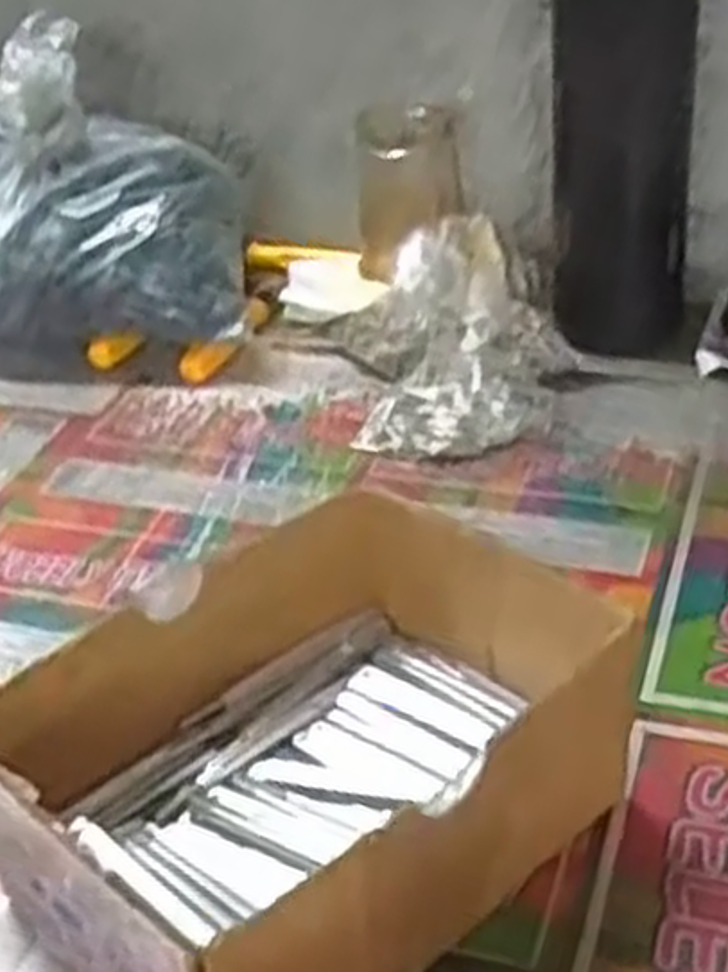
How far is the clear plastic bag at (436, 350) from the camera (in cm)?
61.9
